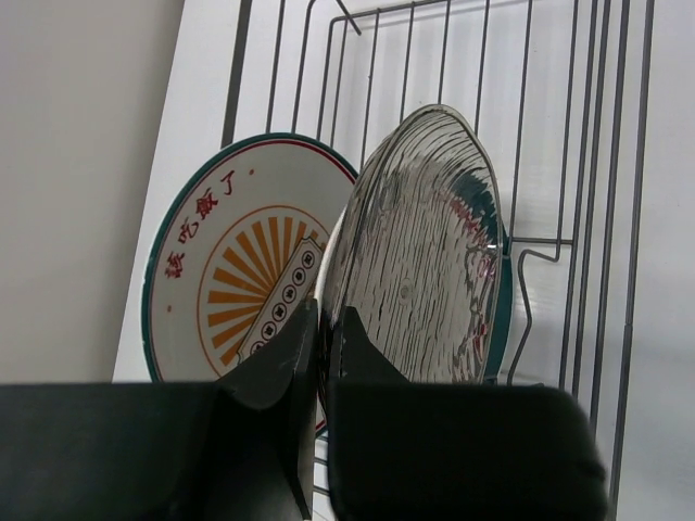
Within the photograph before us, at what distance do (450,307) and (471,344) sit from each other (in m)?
0.04

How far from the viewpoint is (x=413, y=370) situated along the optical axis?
20.0 centimetres

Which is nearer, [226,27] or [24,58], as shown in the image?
[24,58]

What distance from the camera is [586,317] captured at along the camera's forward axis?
0.29 m

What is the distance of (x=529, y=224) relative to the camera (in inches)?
12.25

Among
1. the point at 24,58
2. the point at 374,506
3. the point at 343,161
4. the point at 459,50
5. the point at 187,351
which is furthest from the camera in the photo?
the point at 24,58

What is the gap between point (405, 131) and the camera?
15.5cm

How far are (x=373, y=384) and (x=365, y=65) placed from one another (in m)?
0.40

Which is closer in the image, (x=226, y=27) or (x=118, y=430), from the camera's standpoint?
(x=118, y=430)

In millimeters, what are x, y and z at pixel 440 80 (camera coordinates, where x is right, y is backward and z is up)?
(76, -349, 151)

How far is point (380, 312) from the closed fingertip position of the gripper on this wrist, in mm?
32

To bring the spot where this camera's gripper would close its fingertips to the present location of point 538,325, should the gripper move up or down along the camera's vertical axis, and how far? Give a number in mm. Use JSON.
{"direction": "down", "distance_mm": 27}

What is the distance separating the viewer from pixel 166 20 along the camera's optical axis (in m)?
0.50

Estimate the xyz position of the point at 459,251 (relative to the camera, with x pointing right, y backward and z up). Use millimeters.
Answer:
(58, -222, 7)

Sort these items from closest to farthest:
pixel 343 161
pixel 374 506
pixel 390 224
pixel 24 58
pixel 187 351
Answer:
pixel 374 506 < pixel 390 224 < pixel 187 351 < pixel 343 161 < pixel 24 58

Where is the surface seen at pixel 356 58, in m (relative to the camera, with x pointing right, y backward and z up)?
(0.008, -0.386, 0.188)

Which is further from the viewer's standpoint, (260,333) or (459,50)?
(459,50)

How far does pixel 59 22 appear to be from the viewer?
1.347 feet

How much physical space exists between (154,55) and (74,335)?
0.34 metres

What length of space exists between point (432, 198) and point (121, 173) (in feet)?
1.41

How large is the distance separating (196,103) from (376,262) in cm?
39.4

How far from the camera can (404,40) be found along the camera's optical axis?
368 mm

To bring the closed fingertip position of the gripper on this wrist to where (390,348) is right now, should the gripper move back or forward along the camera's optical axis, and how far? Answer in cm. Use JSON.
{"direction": "forward", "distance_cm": 3.4}

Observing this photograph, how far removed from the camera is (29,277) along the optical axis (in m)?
0.42

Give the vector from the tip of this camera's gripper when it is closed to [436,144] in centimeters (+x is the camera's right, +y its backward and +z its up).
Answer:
(4.3, -2.8, 6.7)

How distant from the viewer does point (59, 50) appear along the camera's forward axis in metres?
0.41

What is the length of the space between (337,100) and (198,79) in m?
0.18
